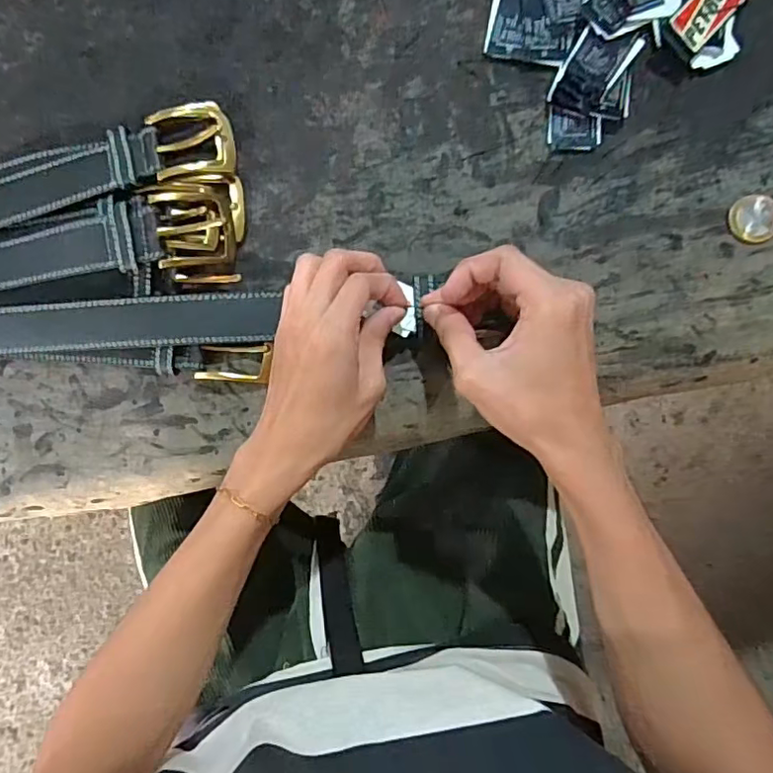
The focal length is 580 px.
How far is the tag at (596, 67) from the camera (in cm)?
36.4
